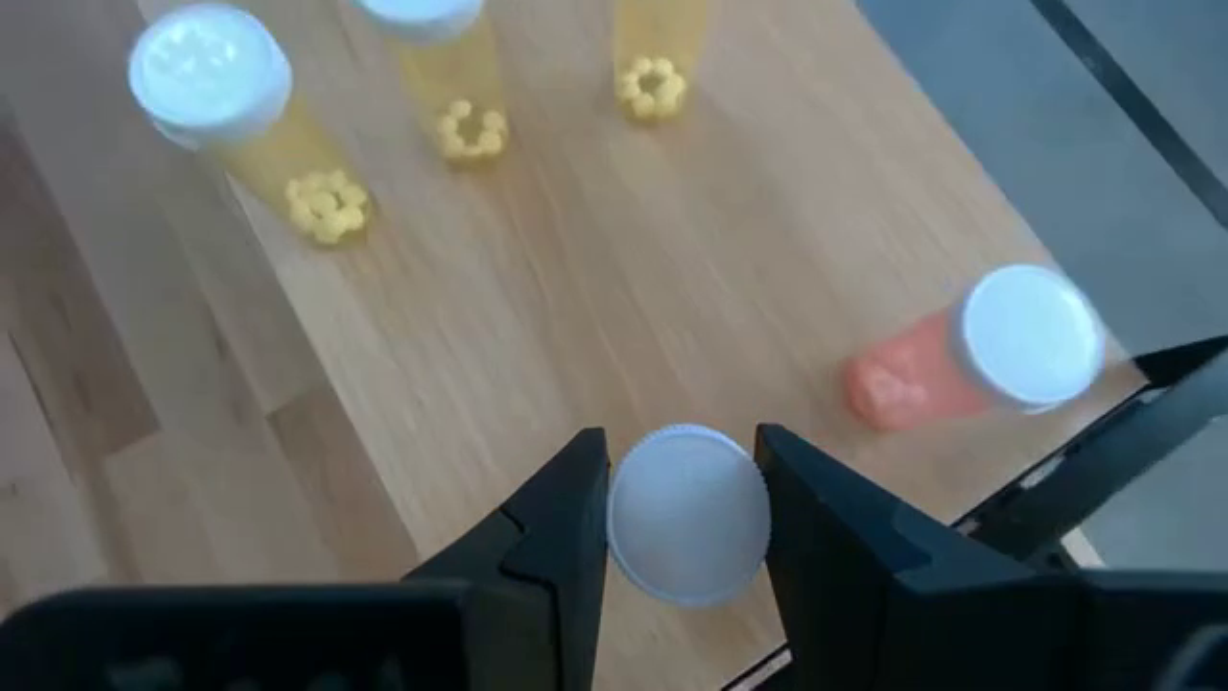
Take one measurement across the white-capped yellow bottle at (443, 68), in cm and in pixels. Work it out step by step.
Actual span ~ 2.3 cm
Edge pixels: (407, 88), (493, 41)
Span in pixels = sqrt((493 - 407)**2 + (88 - 41)**2) = 98 px
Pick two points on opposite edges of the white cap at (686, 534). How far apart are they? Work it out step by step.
Actual span ~ 2.6 cm
Edge pixels: (681, 605), (696, 427)
Span in pixels = sqrt((696 - 681)**2 + (605 - 427)**2) = 179 px
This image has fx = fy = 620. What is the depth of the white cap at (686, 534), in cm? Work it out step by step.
Depth = focal length * actual span / span in pixels = 620 * 2.6 / 179 = 9.0 cm
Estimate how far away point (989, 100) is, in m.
1.378
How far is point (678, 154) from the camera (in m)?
0.185
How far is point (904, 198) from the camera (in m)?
0.187
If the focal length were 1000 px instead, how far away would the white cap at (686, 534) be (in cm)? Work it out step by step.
Depth = focal length * actual span / span in pixels = 1000 * 2.6 / 179 = 14.5 cm
